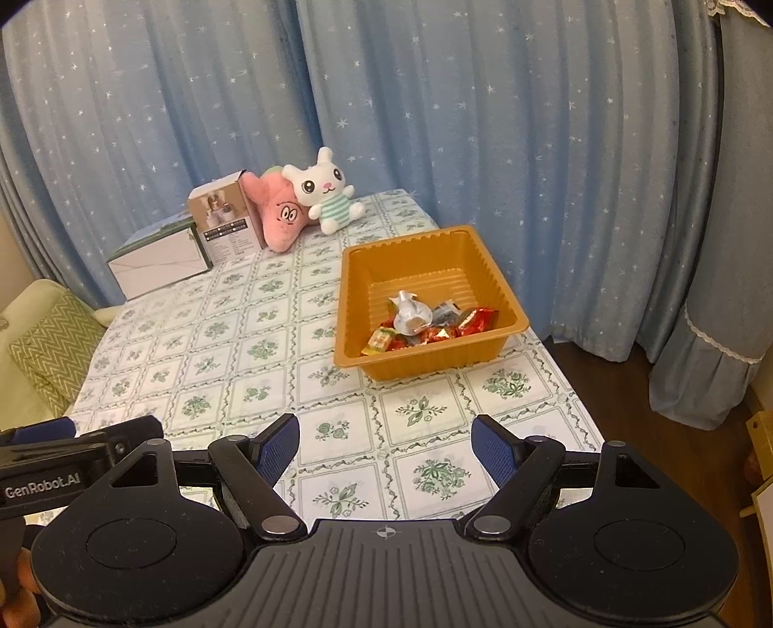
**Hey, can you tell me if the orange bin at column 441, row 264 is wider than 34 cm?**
no

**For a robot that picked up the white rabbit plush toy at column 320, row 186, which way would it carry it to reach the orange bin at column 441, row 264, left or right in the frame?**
right

